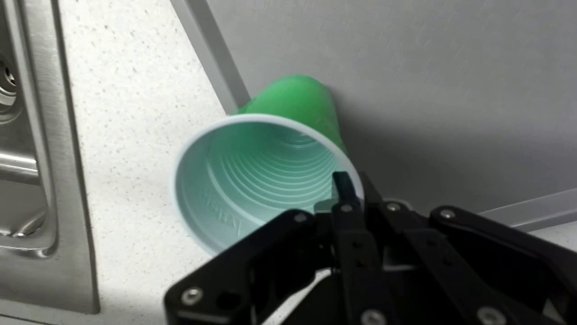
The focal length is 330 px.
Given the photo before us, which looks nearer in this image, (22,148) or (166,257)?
(166,257)

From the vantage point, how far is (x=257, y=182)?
213 mm

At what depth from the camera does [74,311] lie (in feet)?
1.330

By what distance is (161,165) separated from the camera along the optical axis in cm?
31.1

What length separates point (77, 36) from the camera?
26.9 cm

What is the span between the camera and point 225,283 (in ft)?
0.289

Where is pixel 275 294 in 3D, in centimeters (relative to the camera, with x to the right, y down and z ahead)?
(-0.5, 4.5, 11.0)

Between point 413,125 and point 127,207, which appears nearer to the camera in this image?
point 413,125

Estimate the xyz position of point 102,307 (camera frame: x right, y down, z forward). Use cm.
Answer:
(-23.0, 18.0, 40.0)

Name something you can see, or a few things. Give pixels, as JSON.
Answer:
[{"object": "green cup", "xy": [295, 101]}]

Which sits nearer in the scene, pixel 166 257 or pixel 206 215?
pixel 206 215

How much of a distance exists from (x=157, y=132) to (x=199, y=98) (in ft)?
0.176

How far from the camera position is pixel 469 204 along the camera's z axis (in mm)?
293

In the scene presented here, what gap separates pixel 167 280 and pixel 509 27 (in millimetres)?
397

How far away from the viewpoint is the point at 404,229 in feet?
0.363

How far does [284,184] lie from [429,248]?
0.134 meters

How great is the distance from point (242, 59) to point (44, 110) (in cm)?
19.1

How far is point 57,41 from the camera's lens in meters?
0.271
